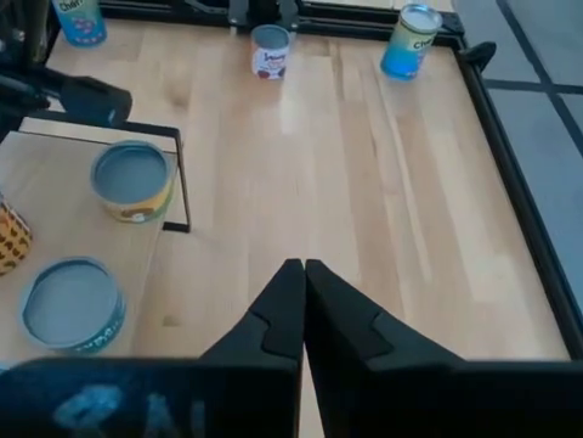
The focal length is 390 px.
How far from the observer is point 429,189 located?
0.59 m

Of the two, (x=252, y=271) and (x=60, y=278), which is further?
(x=252, y=271)

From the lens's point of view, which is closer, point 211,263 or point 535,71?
point 211,263

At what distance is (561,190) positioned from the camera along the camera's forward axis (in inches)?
74.74

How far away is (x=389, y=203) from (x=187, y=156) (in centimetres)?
29.3

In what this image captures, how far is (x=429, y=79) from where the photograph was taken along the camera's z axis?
719 millimetres

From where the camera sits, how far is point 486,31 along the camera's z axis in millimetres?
2499

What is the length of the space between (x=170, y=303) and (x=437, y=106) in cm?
53.9

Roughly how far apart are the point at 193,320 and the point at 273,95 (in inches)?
15.04

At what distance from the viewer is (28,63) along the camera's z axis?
233mm

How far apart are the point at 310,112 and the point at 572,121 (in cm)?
214.0

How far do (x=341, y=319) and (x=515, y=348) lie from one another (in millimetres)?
507

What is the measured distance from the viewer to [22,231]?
0.29m

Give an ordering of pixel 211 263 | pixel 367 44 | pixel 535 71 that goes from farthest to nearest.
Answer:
1. pixel 535 71
2. pixel 367 44
3. pixel 211 263

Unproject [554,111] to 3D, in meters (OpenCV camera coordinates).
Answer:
(1.396, -0.573, 2.193)

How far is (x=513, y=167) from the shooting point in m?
0.62

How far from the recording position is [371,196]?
567 millimetres

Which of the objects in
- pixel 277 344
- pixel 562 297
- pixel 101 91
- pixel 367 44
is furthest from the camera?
pixel 367 44

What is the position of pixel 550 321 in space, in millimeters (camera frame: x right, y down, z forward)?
(322, 128, 514)

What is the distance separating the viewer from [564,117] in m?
2.17

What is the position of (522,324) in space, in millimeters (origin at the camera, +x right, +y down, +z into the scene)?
(284, 130, 506)

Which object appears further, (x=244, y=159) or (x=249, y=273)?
(x=244, y=159)

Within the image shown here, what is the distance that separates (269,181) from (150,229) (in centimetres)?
24.9
